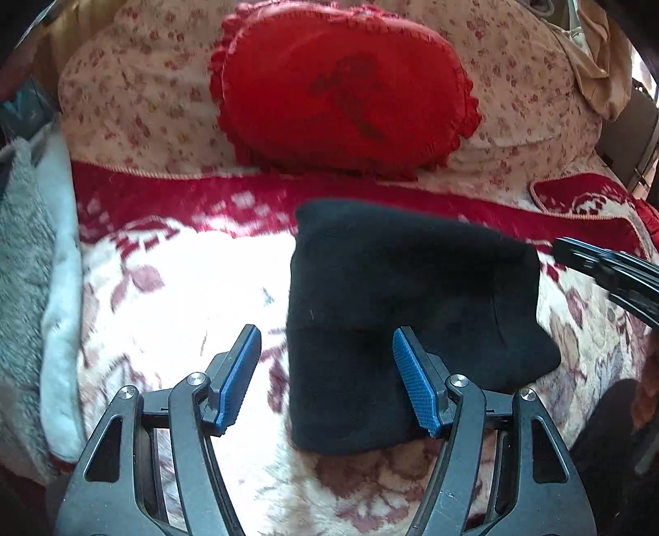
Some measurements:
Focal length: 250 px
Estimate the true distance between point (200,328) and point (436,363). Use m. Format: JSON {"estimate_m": 0.167}
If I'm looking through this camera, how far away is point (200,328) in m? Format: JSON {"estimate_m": 0.177}
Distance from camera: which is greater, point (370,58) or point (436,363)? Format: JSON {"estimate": "point (370,58)"}
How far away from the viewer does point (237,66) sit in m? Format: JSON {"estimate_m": 0.247}
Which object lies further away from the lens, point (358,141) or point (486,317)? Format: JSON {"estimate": "point (358,141)"}
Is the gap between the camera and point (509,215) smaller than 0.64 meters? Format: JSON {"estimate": true}
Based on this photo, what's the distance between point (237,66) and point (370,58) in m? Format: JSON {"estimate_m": 0.180}
